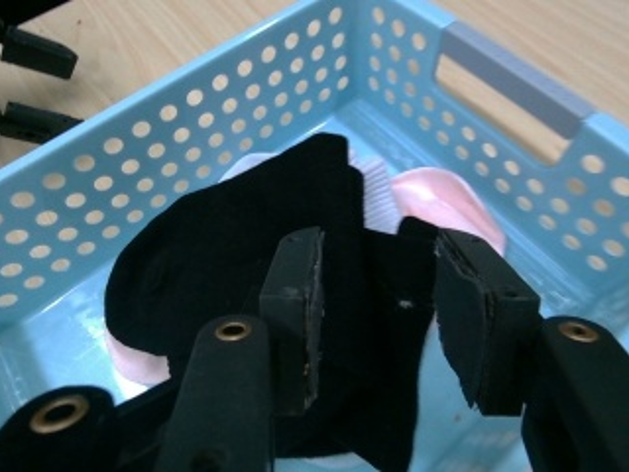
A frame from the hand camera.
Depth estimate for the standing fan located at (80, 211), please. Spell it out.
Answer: Not found.
At what distance from the camera does the spot at (563, 201) appear? Spell it out.
Answer: Eight inches.
Can the camera see the basket right now?
Answer: Yes.
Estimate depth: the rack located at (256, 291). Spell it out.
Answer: No rack in this image.
Which of these two is further from the camera: the spot at (81, 46), the spot at (571, 303)?
Answer: The spot at (81, 46).
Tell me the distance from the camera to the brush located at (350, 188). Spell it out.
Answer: Not found.
Where in the image can you see a pink cloth?
Answer: (437, 193)
